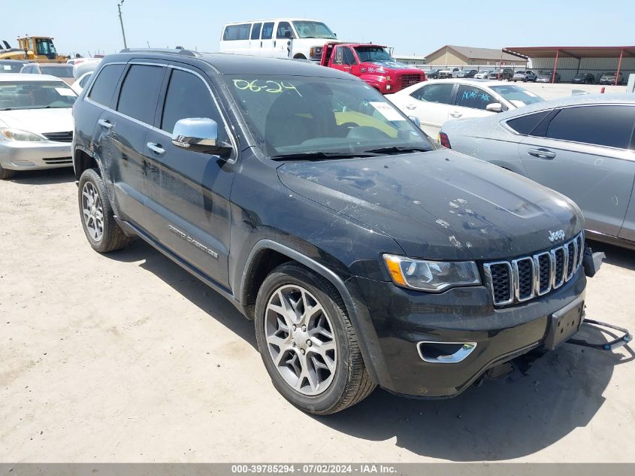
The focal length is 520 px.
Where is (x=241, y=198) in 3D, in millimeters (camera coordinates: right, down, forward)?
(-446, -234, 3039)

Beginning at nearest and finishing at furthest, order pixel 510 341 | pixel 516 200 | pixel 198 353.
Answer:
pixel 510 341 → pixel 516 200 → pixel 198 353

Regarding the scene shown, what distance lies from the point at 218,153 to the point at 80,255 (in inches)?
106

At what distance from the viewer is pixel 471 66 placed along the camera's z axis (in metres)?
63.9

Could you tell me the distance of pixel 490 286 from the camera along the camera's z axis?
2436 mm

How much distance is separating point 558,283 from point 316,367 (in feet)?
4.52

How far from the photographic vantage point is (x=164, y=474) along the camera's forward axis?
97.6 inches

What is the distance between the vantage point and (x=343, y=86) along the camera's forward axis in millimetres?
4082

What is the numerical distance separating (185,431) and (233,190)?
1.37 m

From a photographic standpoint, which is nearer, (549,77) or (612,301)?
(612,301)

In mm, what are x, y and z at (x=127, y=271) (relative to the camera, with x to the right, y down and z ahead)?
(-1765, 307, 4801)

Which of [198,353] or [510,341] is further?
[198,353]

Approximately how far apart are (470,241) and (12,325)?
331 centimetres

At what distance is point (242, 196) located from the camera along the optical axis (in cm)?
304

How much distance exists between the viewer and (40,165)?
26.0ft

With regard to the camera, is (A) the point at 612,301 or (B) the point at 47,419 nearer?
(B) the point at 47,419

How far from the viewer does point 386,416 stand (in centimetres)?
292

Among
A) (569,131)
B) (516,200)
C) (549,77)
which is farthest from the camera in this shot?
(549,77)

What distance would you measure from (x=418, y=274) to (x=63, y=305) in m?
3.05

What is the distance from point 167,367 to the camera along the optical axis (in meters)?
3.33

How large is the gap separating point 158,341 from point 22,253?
2495 millimetres

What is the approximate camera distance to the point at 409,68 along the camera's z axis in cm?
1636

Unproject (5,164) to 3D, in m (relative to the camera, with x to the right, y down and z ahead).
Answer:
(-4.76, -1.13, 7.90)
